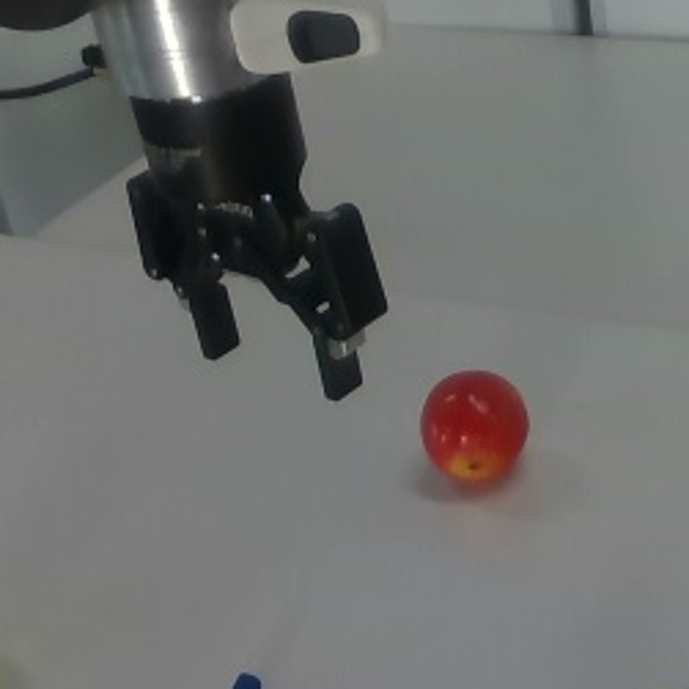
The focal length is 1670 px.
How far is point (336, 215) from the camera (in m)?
0.784
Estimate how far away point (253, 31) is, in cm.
74.0
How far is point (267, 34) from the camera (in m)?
0.744
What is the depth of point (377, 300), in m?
0.809
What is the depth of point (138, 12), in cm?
72.6
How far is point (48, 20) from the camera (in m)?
0.667
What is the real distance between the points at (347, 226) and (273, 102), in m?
0.066
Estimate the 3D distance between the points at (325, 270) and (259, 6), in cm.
12.5
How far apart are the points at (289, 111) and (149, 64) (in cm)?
7.4
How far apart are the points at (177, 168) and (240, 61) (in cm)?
6.3
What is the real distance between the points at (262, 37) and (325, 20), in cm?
2.9
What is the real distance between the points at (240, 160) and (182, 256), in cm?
9.3
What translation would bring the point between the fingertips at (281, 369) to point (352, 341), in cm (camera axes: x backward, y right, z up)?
4.5, 4.3, 1.3
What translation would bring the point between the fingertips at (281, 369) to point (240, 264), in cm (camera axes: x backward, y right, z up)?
4.5, -1.3, 5.1
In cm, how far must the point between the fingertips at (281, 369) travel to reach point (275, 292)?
7.2
